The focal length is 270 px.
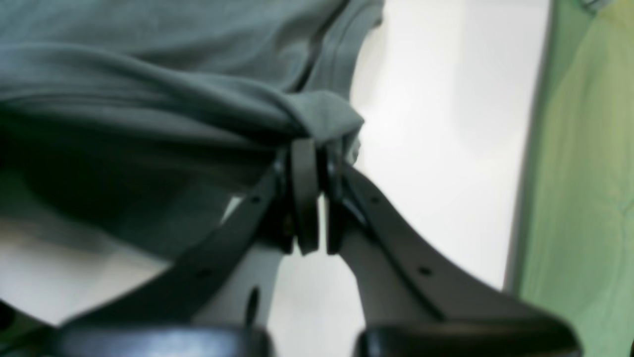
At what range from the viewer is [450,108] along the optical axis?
0.263 m

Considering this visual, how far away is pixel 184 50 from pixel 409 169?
20.7cm

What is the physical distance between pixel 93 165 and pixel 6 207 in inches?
2.50

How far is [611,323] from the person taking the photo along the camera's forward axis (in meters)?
0.268

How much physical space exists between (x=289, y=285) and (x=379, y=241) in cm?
16.5

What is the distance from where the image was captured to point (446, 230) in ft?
0.805

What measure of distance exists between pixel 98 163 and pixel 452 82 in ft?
0.986

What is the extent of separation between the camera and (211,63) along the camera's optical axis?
20.4 cm

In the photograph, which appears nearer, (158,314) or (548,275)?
(158,314)

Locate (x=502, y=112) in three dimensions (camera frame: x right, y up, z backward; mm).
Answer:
(187, 67, -274)

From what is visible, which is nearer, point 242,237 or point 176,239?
point 242,237

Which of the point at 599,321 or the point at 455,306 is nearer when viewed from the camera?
the point at 455,306

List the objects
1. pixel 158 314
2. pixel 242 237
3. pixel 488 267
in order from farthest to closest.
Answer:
1. pixel 488 267
2. pixel 242 237
3. pixel 158 314

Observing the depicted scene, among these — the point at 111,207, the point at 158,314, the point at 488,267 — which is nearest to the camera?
the point at 158,314

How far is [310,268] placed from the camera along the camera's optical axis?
0.218 meters

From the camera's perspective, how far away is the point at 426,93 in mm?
259

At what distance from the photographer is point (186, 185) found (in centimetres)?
17.6

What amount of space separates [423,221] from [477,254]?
0.200ft

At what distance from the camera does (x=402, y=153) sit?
247 mm

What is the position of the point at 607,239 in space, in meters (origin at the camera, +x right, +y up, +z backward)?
(0.305, -0.064, -0.280)

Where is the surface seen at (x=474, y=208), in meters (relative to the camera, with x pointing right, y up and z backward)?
(0.147, -0.028, -0.254)

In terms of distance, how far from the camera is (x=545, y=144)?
280 millimetres

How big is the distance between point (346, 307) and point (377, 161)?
0.125 metres
